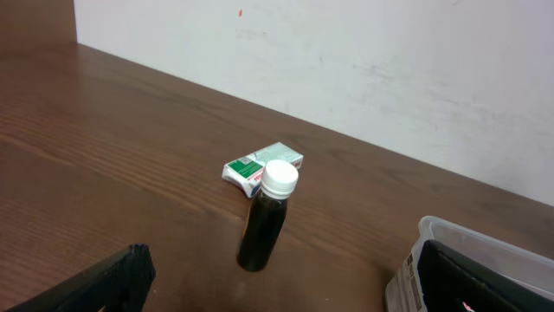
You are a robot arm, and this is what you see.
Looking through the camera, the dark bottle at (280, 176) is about 9.1 inches away.
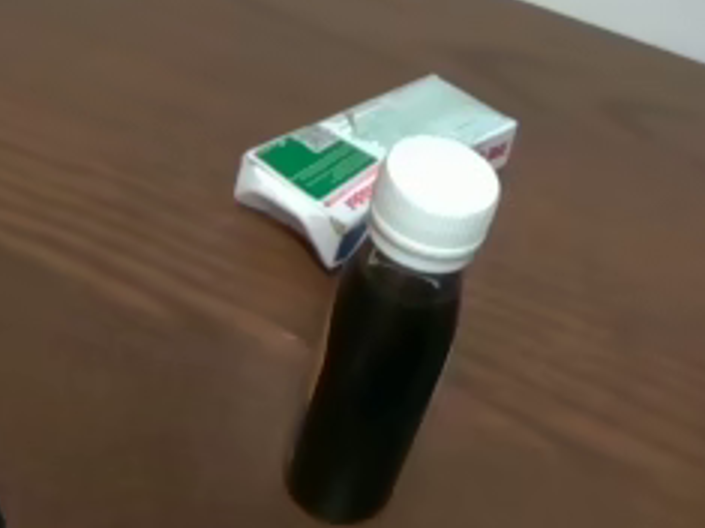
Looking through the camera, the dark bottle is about 9.1 inches away.
